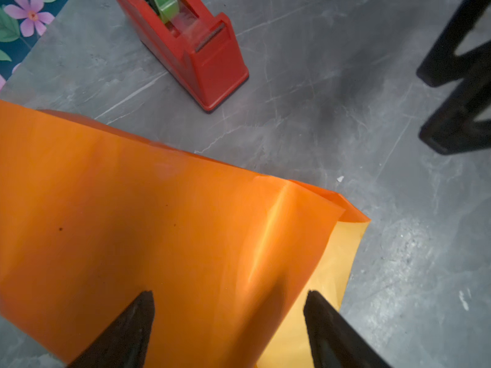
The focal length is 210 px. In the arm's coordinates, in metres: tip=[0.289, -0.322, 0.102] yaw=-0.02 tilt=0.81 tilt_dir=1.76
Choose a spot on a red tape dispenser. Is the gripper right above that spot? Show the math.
Red tape dispenser: pixel (199, 48)
Going straight down, the gripper lands at: (239, 295)
Gap right in the image ~ -0.030 m
Gap up in the image ~ 0.170 m
Image right, in the arm's axes = (cos(yaw), sin(yaw)) = (cos(-0.02), sin(-0.02)) = (1.000, -0.020)
Image up, in the arm's axes = (-sin(yaw), cos(yaw)) = (0.020, 1.000)
Move = gap right * image right + gap up * image up = -0.030 * (1.000, -0.020) + 0.170 * (0.020, 1.000) = (-0.027, 0.171) m
Goal = tip + move = (0.289, -0.322) + (-0.027, 0.171) = (0.262, -0.151) m
Distance to move = sqrt((-0.027)**2 + 0.171**2) = 0.173 m
Lined up (within 0.02 m)? 0.173 >= 0.02, so no
